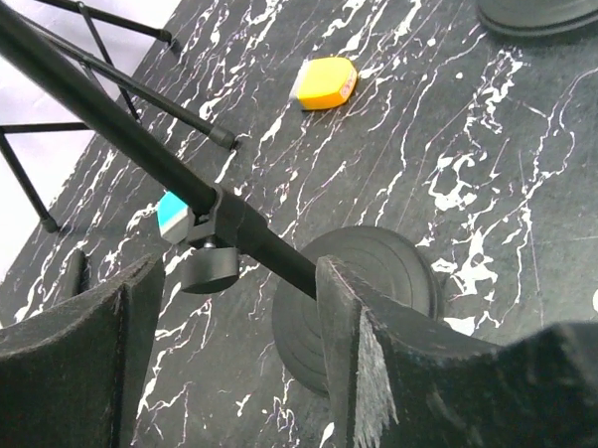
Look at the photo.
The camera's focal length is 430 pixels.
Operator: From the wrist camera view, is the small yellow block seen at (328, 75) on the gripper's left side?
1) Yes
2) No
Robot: 2
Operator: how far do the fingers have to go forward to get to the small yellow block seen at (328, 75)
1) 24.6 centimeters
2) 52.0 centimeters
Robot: 1
